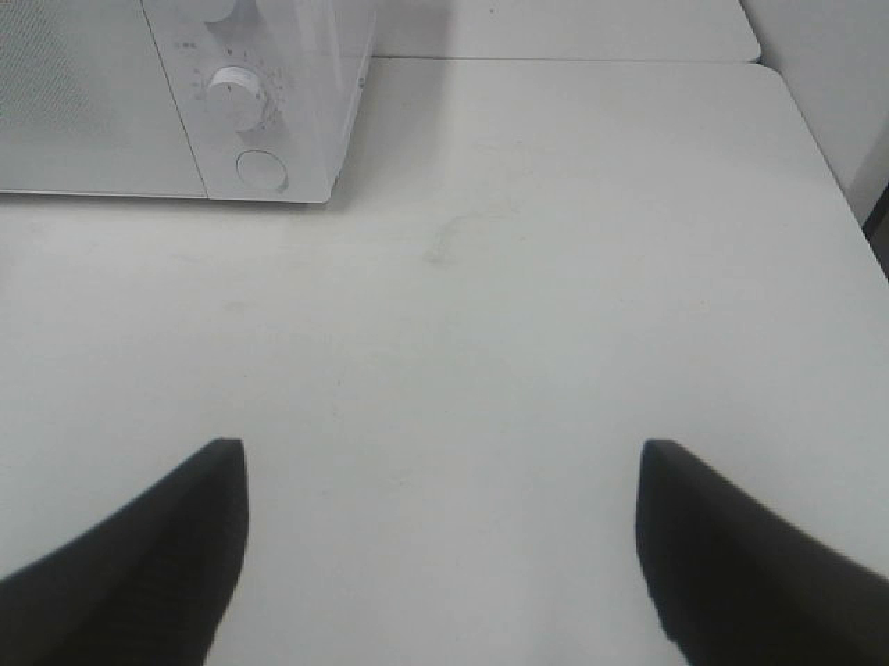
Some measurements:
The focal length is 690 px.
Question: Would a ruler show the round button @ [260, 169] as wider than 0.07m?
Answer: no

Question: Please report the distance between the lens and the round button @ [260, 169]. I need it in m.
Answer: 0.509m

